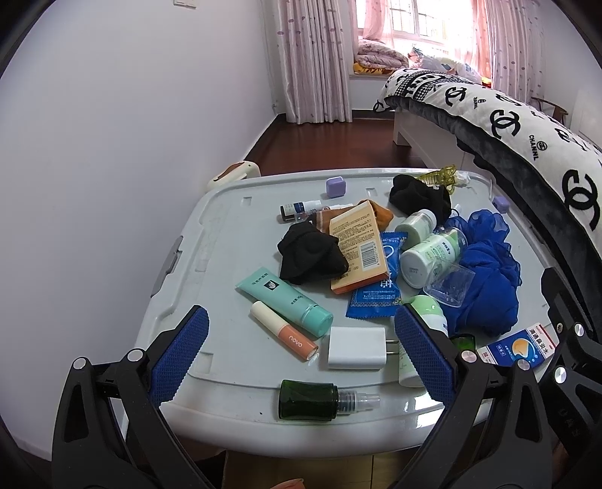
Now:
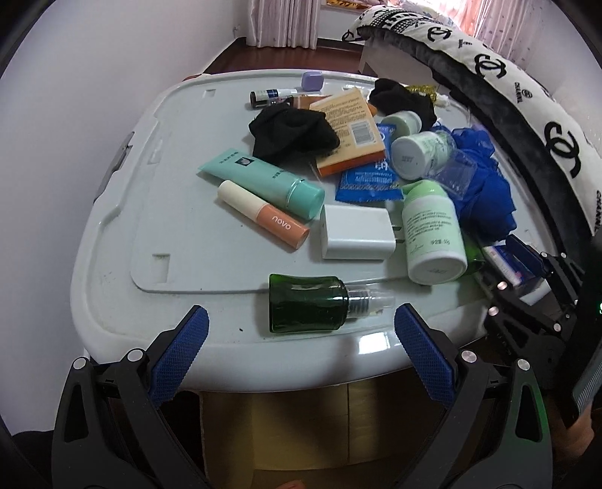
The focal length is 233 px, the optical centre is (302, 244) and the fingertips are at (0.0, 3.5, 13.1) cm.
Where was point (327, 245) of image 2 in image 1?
[328, 360]
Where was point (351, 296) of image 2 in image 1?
[341, 399]
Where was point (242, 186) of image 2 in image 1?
[269, 307]
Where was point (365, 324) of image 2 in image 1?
[356, 417]
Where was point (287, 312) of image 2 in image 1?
[292, 407]
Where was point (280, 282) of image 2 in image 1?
[289, 385]
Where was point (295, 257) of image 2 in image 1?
[306, 365]
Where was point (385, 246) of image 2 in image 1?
[377, 361]
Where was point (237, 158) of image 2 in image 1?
[266, 280]
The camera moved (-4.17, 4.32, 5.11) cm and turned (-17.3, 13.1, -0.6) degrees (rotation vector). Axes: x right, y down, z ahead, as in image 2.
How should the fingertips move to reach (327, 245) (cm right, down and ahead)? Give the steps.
Match in image 1: (328, 360)
Lens distortion: small
With the camera's turn undone = (328, 360) rotated by (17.3, -13.1, 0.6) degrees = (273, 281)
Disparity in x = 273 - 327 = -54 px
Pixels from centre = 273 - 302 = -29 px
Depth = (focal length · move right - pixels from centre · move ahead) / disparity = (233 · (-4.17) - (-29) · 5.11) / (-54) = (-971.61 - (-148.19)) / (-54) = -823.42 / (-54) = 15.2 cm
Right of the camera = (x - centre x) · depth / focal length = (327 - 302) · 15.2 / 233 = 1.6 cm
Down from the camera = (y - centre y) · depth / focal length = (245 - 244) · 15.2 / 233 = 0.1 cm
From the fingertips = (right, down, depth) - fingertips = (1.6, 0.1, 15.2) - (0.0, 3.5, 13.1) = (1.6, -3.4, 2.1) cm
Is that point where the fingertips would close? no
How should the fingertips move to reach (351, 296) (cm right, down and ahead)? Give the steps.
Match in image 1: (341, 399)
Lens distortion: too large to triangulate
Estimated depth ≈ 14.6 cm
Right of the camera ≈ 3.2 cm
Down from the camera ≈ 3.4 cm
From the fingertips = (right, down, depth) - fingertips = (3.2, 3.4, 14.6) - (0.0, 3.5, 13.1) = (3.2, -0.1, 1.5) cm
Is that point where the fingertips would close? maybe
